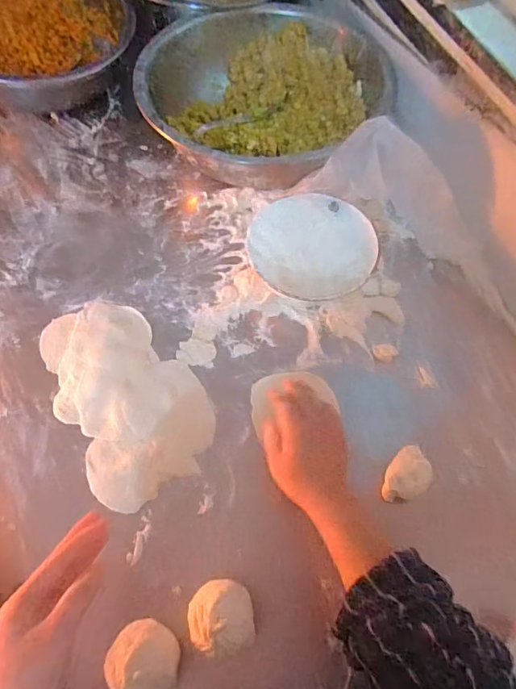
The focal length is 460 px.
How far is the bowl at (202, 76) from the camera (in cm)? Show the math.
Edges: (133, 94), (396, 94)
True span ≈ 42.4 cm
Span in the image = 396 - 133 = 263 px
Depth = focal length × true span / span in the image = 460 × 42.4 / 263 = 74.2 cm
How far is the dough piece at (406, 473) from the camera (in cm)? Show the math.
Edges: (406, 445), (406, 502)
True span ≈ 6.4 cm
Span in the image = 502 - 445 = 57 px
Depth = focal length × true span / span in the image = 460 × 6.4 / 57 = 51.6 cm
